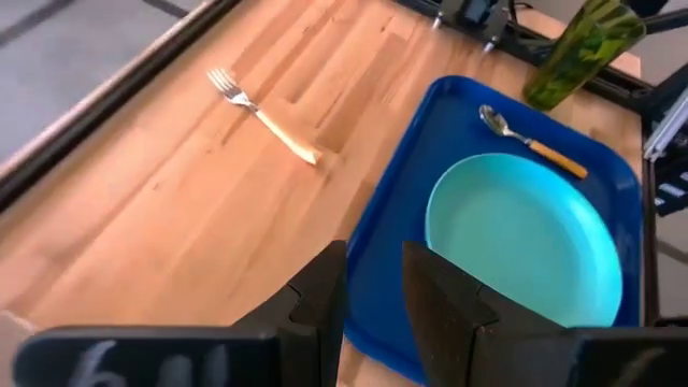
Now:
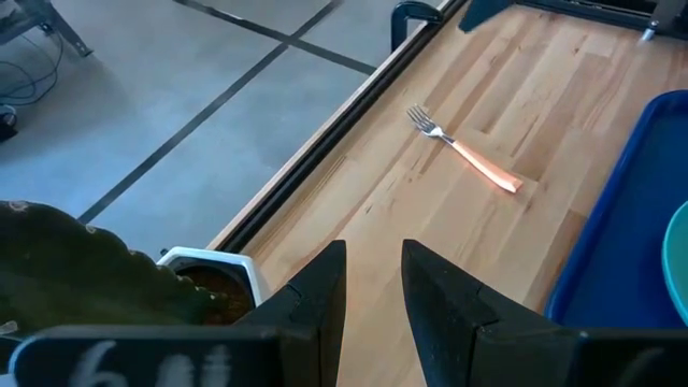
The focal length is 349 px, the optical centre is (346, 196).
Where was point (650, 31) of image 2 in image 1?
[439, 21]
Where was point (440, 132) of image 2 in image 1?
[245, 100]
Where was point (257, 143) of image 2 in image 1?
[59, 99]
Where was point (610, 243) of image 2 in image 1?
[392, 211]
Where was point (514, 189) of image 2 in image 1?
[315, 162]
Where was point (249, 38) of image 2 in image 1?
out of view
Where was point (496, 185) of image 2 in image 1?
[298, 157]
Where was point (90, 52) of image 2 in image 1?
out of view
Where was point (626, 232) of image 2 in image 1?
[405, 200]
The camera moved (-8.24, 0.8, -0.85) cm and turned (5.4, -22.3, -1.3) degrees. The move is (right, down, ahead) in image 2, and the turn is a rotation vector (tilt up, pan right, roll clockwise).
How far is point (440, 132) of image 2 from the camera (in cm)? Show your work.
In image 1: (245, 100)
Lens distortion: small
With the camera's turn undone = (245, 100) rotated by (-5.4, 22.3, 1.3) degrees = (386, 137)
Disparity in x = 386 - 440 = -54 px
Pixels from centre = 386 - 346 = 40 px
Depth = (focal length * move right - pixels from centre * move ahead) / disparity = (349 * (-8.24) - 40 * (-0.85)) / (-54) = (-2875.76 - (-34)) / (-54) = -2841.76 / (-54) = 52.6 cm
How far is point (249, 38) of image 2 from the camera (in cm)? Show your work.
In image 1: out of view, so can't triangulate
Depth ≈ 227.0 cm
